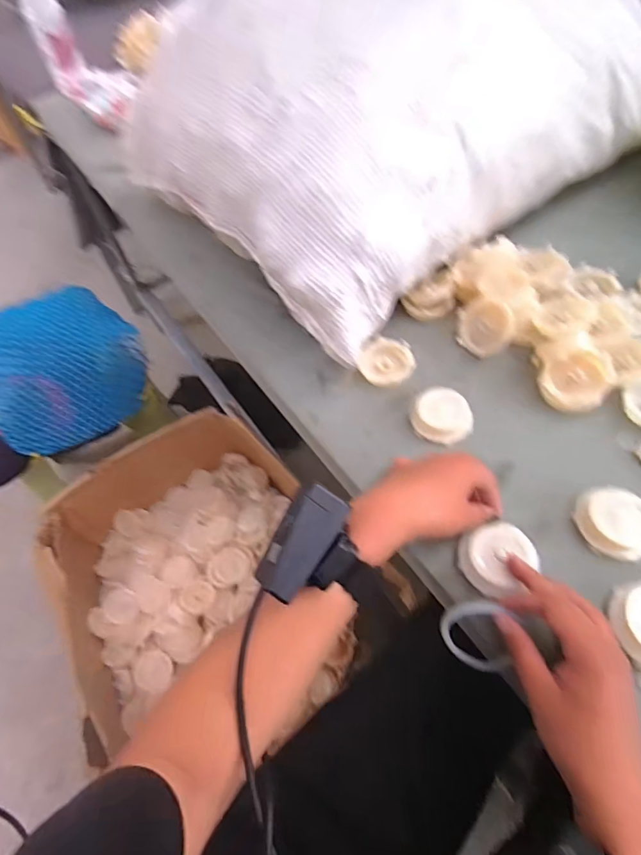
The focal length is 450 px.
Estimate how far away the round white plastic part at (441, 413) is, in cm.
42.7
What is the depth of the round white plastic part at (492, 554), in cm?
35.3
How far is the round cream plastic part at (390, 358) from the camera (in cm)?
47.7
